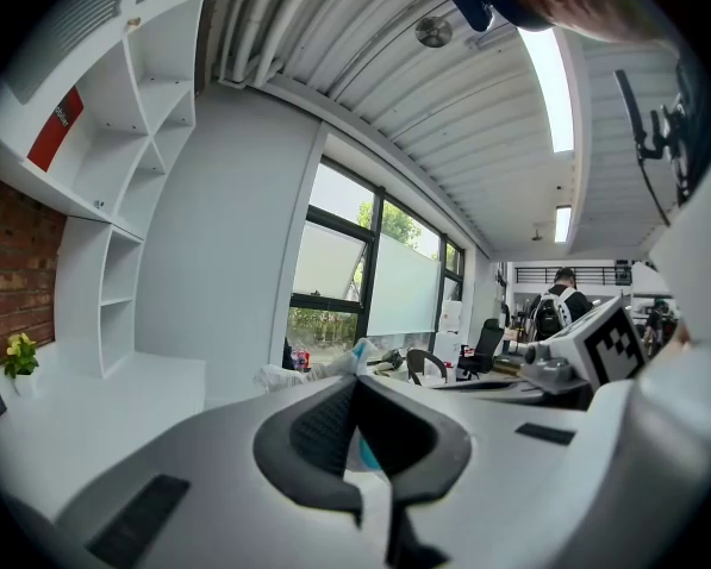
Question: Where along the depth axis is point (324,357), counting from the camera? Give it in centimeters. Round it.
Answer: About 187 centimeters

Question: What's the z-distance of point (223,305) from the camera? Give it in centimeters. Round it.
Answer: About 98 centimeters

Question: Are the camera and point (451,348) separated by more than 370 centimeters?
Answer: No

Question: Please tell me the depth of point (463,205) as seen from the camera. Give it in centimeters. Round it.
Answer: About 259 centimeters

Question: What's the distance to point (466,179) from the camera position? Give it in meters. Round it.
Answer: About 2.00 meters

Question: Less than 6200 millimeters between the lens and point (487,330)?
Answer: Yes

